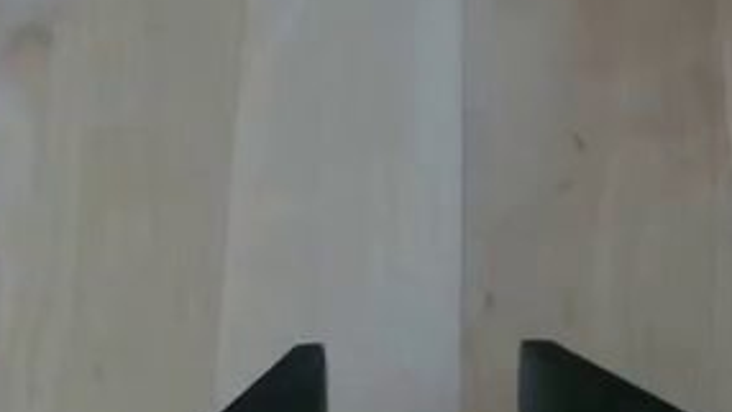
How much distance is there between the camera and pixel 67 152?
0.185 metres

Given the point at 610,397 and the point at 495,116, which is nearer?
the point at 610,397

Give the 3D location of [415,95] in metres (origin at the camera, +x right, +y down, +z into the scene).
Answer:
(0.010, -0.022, 0.170)

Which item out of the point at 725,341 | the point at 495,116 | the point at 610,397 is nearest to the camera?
the point at 610,397

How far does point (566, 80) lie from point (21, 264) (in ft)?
0.400

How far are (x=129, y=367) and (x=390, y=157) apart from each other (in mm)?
68

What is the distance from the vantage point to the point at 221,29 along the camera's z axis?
0.185 meters

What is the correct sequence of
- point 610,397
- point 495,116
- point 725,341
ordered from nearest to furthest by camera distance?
point 610,397 → point 725,341 → point 495,116

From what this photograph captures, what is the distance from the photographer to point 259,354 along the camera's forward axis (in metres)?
0.162

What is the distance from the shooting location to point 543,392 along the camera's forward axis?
3.71 inches

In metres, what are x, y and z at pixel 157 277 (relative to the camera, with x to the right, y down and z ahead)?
(-0.044, 0.015, 0.172)

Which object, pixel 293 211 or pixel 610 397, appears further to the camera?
pixel 293 211

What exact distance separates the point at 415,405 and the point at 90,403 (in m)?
0.067

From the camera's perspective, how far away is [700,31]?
0.530ft

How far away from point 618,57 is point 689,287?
4.7 cm

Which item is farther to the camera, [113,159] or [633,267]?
[113,159]

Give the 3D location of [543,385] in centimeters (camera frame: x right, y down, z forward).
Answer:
(2.0, 2.0, 9.5)

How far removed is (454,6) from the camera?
6.86 inches

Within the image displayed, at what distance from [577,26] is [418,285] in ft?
0.199

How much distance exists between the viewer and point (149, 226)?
17.5 centimetres

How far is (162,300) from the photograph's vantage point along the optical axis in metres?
0.170

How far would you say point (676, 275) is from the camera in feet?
0.492

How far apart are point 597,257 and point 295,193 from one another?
6.1 centimetres
